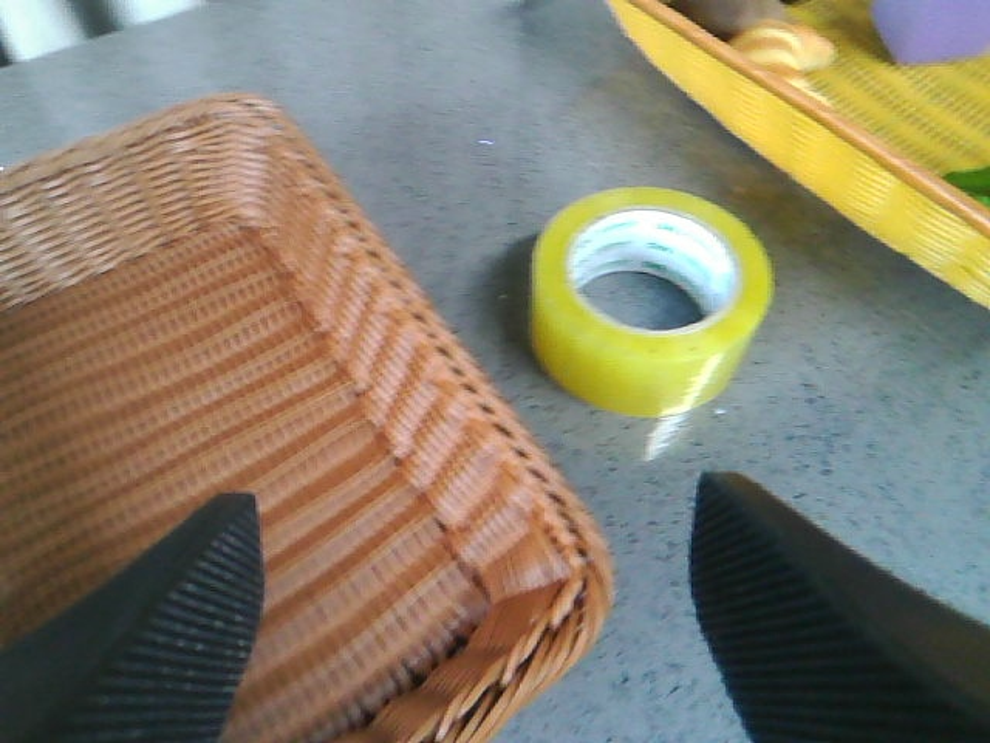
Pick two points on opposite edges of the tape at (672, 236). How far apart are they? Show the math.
Physical span ≈ 11.9 cm
Opposite edges: (589, 401), (691, 196)
Apparent span = √((691 − 589)² + (401 − 196)²) = 229 px
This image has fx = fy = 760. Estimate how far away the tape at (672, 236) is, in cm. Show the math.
Depth = focal length × physical span / apparent span = 760 × 11.9 / 229 = 39.5 cm
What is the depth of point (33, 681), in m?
0.067
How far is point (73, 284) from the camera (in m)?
0.406
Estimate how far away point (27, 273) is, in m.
0.396
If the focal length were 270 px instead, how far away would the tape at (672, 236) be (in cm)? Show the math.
Depth = focal length × physical span / apparent span = 270 × 11.9 / 229 = 14.0 cm
